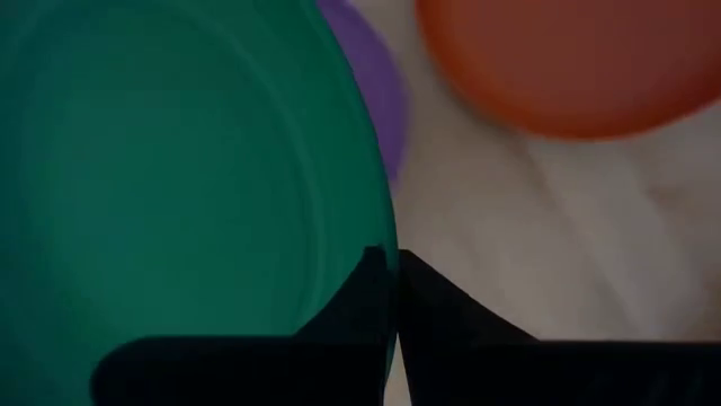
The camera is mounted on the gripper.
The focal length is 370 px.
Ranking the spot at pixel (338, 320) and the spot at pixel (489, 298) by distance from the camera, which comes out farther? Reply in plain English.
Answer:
I'd go with the spot at pixel (489, 298).
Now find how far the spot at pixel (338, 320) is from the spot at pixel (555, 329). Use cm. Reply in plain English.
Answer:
Looks like 23.9cm.
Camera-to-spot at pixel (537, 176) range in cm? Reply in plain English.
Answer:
It's roughly 23.9cm from the lens.
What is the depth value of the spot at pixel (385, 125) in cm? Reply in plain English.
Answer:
It's about 24.9cm away.
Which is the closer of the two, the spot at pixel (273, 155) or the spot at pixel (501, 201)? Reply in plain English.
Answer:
The spot at pixel (273, 155) is closest.
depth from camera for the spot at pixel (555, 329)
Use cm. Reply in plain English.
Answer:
Close to 24.9cm.
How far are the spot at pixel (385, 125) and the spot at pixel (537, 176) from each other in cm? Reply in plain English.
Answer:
10.6cm or so.
